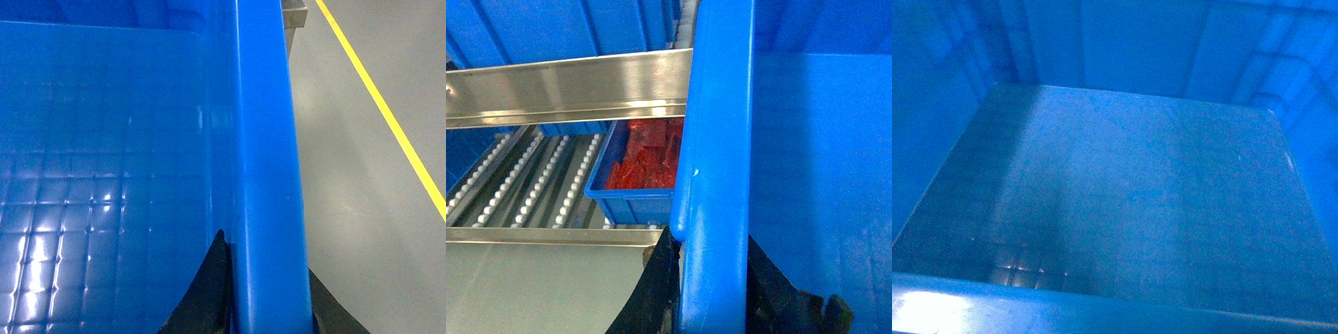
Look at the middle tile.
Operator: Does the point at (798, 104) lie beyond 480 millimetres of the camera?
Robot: No
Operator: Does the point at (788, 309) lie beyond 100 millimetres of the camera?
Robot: No
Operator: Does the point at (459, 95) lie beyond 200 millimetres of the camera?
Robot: Yes
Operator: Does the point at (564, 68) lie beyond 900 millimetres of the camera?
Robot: No
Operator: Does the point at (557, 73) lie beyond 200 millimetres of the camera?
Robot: Yes
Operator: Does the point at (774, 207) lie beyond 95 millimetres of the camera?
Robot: Yes
